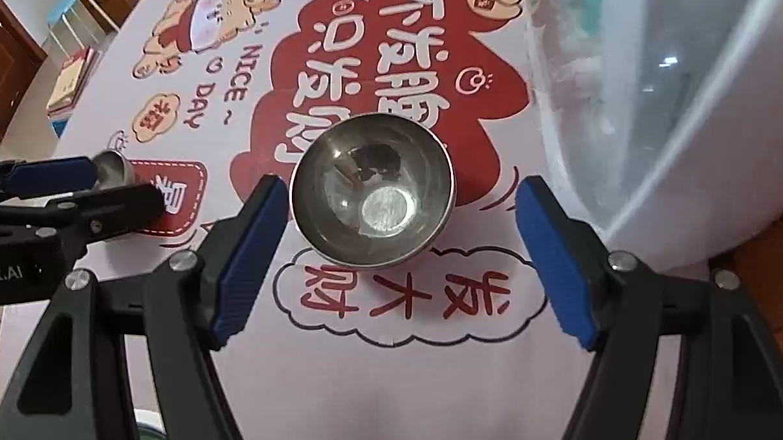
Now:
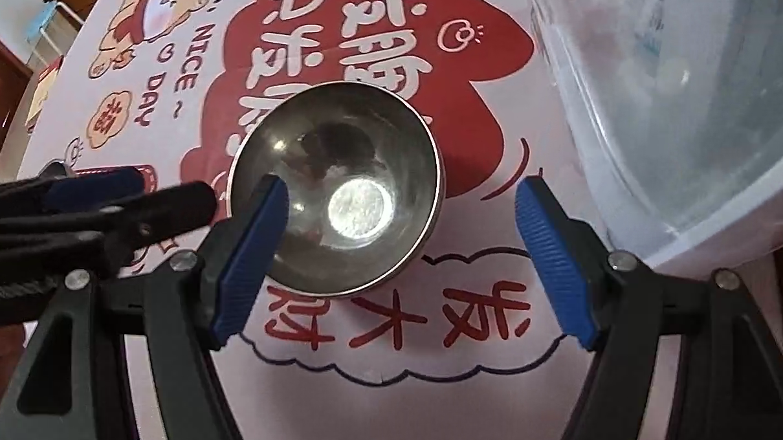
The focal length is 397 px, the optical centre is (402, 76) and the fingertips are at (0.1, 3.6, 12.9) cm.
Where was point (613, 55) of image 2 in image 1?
[579, 115]
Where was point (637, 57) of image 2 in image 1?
[596, 117]
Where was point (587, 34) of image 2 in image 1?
[563, 98]
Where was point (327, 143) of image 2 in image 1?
[366, 158]
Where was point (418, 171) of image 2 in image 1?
[435, 185]
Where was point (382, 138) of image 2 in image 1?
[409, 158]
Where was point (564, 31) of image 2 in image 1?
[545, 95]
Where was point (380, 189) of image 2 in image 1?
[405, 196]
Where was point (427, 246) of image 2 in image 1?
[437, 241]
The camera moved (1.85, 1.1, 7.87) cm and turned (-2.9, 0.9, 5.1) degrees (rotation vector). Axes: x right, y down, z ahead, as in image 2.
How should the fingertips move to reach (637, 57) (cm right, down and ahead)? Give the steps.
Same point in image 1: (596, 117)
Lens distortion: too large to triangulate
Estimated depth ~ 13.0 cm
Right of the camera ~ 8.8 cm
Down from the camera ~ -0.7 cm
From the fingertips = (right, down, depth) - fingertips = (8.8, -0.7, 13.0) - (0.1, 3.6, 12.9) = (8.7, -4.3, 0.1) cm
Would closing now pinch that exact spot? no
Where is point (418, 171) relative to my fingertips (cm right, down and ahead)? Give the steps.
Same point in image 1: (435, 185)
Lens distortion: too large to triangulate
Estimated depth ~ 19.2 cm
Right of the camera = (x - centre x) * depth / focal length = (418 - 402) * 19.2 / 397 = 0.8 cm
Down from the camera = (y - centre y) * depth / focal length = (171 - 76) * 19.2 / 397 = 4.6 cm
From the fingertips = (right, down, depth) - fingertips = (0.8, 4.6, 19.2) - (0.1, 3.6, 12.9) = (0.7, 1.0, 6.3) cm
Would closing now pinch that exact spot? no
